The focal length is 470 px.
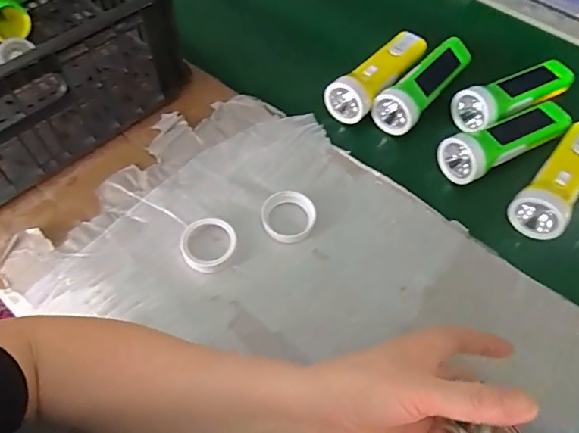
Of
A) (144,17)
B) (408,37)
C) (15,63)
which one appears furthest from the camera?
(408,37)

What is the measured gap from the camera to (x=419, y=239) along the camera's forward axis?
0.46 meters

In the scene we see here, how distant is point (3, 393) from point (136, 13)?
33.6 cm

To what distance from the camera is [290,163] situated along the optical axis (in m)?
0.51

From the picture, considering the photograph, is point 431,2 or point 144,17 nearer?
point 144,17

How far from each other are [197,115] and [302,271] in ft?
0.73

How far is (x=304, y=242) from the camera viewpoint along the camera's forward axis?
18.09 inches

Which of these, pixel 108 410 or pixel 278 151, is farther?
pixel 278 151

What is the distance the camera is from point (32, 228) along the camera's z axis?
44.9cm

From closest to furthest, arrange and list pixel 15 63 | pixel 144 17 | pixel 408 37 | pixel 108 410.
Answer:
pixel 108 410
pixel 15 63
pixel 144 17
pixel 408 37

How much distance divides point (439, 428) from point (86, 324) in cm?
25.0

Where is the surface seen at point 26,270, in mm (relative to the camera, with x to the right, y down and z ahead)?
(-242, 50, 429)

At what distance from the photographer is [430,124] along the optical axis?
0.55 m

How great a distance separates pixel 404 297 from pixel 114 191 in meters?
0.31

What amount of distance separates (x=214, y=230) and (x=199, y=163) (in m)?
0.09

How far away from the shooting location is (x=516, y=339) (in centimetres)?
41.0

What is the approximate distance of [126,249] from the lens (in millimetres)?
445

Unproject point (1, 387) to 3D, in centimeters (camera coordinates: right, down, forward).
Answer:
(-15.5, 9.2, 25.1)

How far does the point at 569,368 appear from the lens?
404 millimetres

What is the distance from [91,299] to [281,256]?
0.580 feet

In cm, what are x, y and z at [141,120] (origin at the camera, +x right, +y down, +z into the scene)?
(-16.7, -10.8, 52.7)

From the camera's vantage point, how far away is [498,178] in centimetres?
51.0
